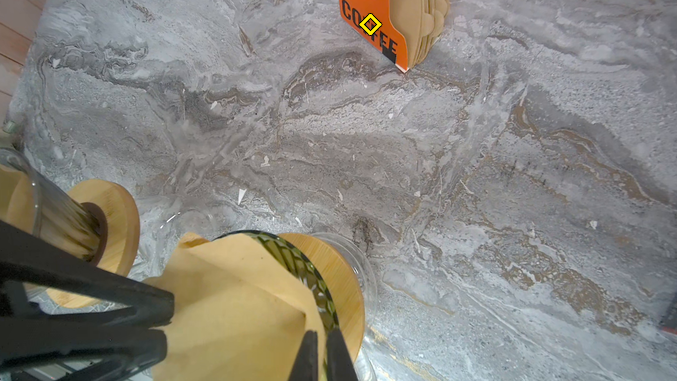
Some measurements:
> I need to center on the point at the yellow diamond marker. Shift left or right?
right
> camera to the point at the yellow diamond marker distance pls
28.4 cm
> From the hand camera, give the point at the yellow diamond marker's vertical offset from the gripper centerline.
11.3 cm up
